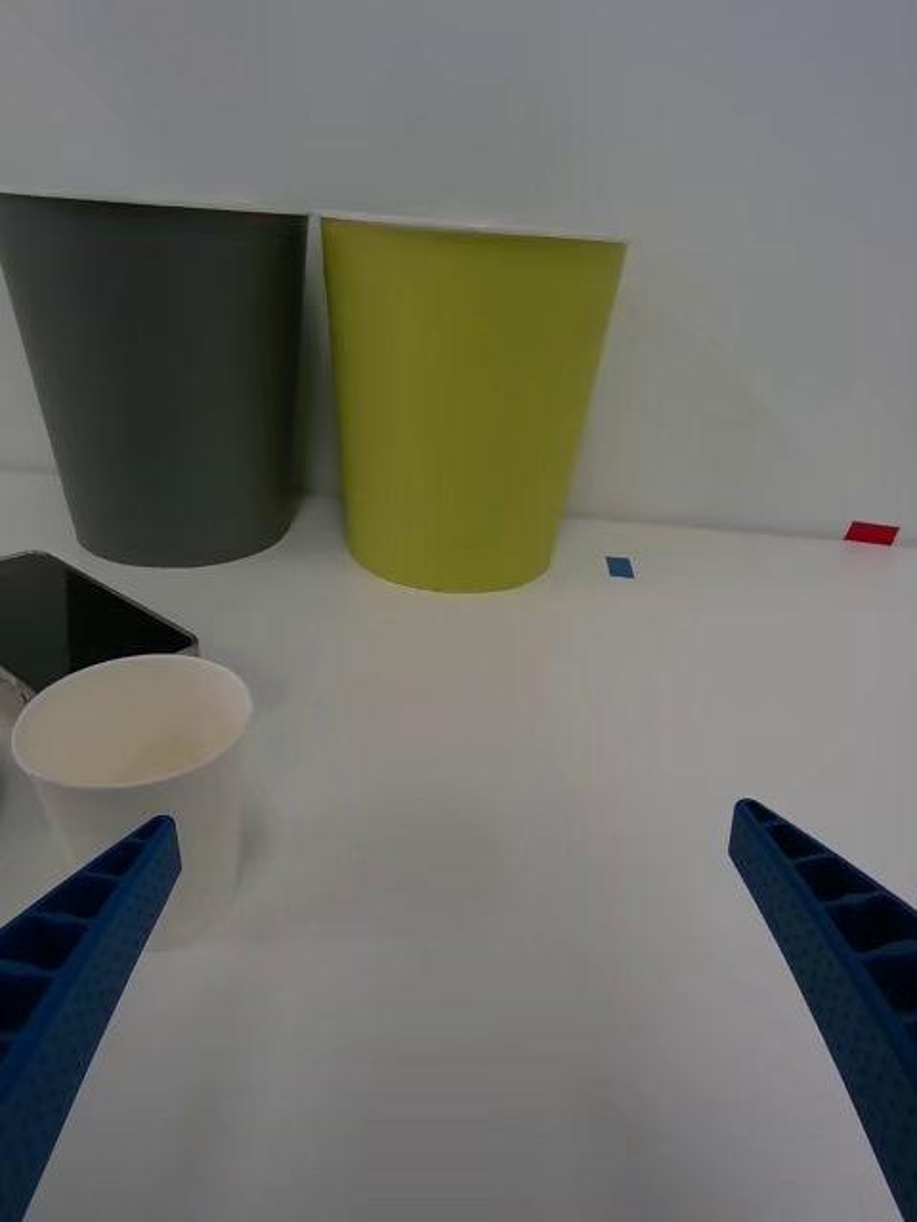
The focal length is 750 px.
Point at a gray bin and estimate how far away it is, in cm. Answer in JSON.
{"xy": [167, 379], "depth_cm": 45.1}
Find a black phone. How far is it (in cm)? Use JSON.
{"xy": [48, 621], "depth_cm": 37.3}
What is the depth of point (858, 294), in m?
0.57
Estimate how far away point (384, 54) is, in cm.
52.0
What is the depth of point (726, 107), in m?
0.52
